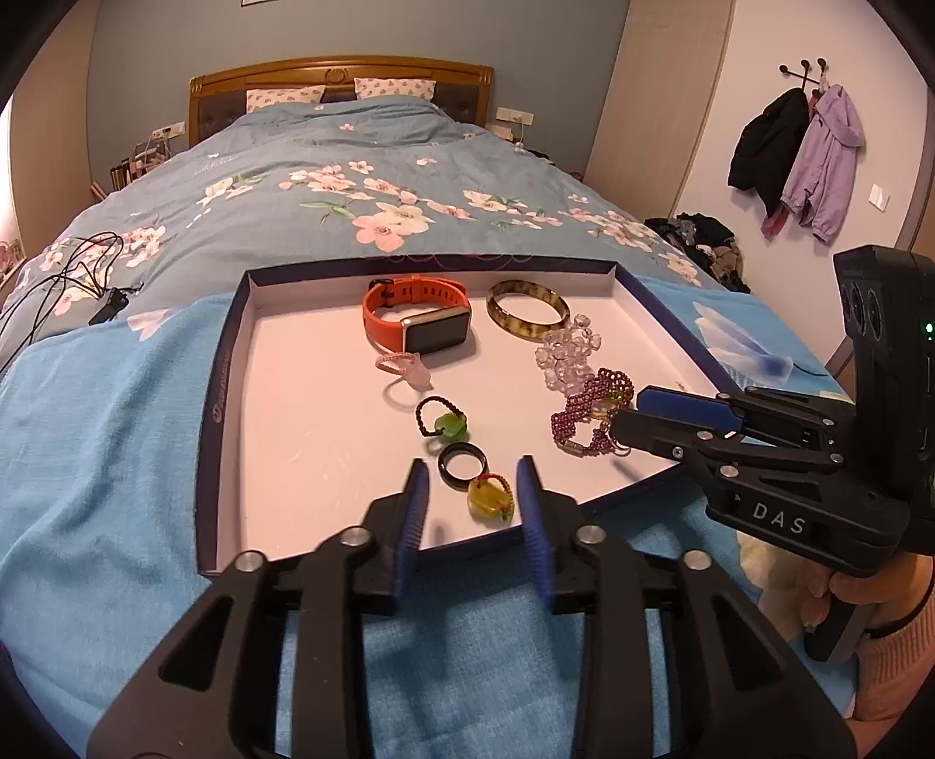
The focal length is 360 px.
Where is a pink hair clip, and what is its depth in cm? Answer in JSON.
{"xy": [410, 367], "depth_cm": 18.7}
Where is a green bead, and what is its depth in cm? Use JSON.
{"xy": [453, 425], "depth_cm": 16.5}
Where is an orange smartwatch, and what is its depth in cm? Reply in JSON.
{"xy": [443, 327], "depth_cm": 20.0}
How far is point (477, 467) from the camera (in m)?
0.161
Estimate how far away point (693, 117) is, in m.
1.282
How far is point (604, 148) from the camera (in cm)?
200.9
